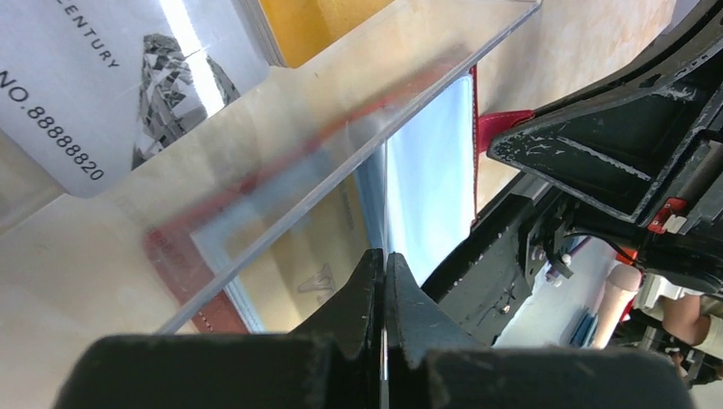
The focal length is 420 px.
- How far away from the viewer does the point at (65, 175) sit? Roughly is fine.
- 9 centimetres
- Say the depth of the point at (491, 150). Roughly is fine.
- 22 centimetres
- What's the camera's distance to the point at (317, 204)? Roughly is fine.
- 16 centimetres
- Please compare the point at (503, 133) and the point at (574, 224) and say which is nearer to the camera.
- the point at (503, 133)
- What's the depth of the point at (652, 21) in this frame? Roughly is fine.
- 40 centimetres
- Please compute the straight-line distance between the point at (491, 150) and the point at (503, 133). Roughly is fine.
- 1 centimetre
